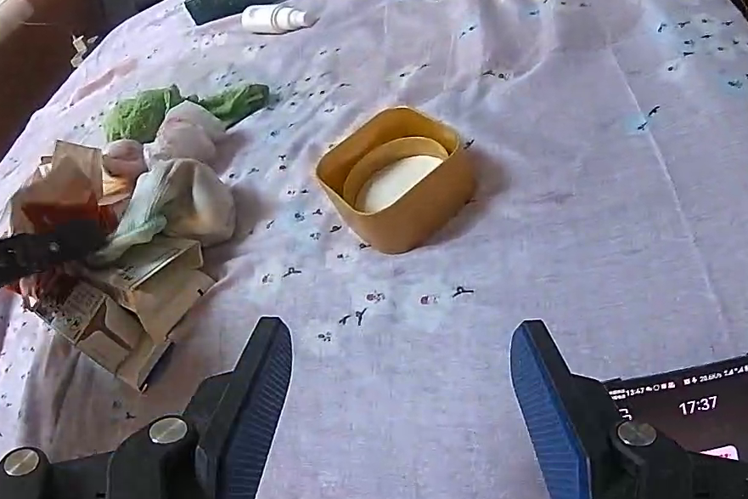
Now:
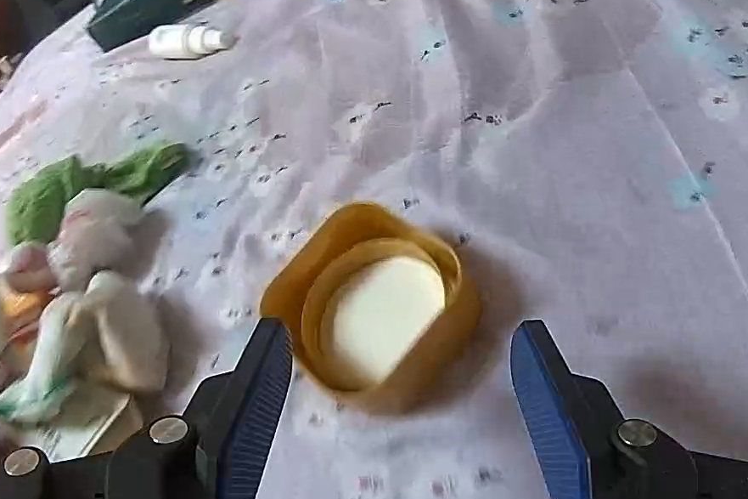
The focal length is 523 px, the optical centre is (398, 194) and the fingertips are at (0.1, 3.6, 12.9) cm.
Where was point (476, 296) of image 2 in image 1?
[471, 178]
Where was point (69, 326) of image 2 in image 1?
[169, 176]
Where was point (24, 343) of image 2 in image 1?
[114, 207]
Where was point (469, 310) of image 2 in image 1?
[464, 186]
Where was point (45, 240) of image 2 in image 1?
[140, 141]
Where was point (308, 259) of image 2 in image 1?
[354, 147]
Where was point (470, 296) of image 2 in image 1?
[467, 177]
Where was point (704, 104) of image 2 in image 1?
[660, 71]
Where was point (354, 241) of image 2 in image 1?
[390, 139]
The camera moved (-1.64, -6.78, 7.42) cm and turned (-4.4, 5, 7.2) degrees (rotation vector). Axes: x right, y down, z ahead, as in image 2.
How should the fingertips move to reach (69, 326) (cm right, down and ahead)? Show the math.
Same point in image 1: (169, 176)
Lens distortion: too large to triangulate
Depth by eye ≈ 18.5 cm
Right of the camera ≈ -14.0 cm
Down from the camera ≈ 5.6 cm
From the fingertips = (right, down, depth) - fingertips = (-14.0, 5.6, 18.5) - (0.1, 3.6, 12.9) = (-14.1, 2.0, 5.6) cm
Between the fingers? no
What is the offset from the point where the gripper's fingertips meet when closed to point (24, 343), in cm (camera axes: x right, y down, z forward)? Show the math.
Same point in image 1: (114, 207)
Lens distortion: too large to triangulate
Depth by eye ≈ 21.2 cm
Right of the camera ≈ -19.5 cm
Down from the camera ≈ 7.7 cm
From the fingertips = (right, down, depth) - fingertips = (-19.5, 7.7, 21.2) - (0.1, 3.6, 12.9) = (-19.6, 4.1, 8.3) cm
Between the fingers? no
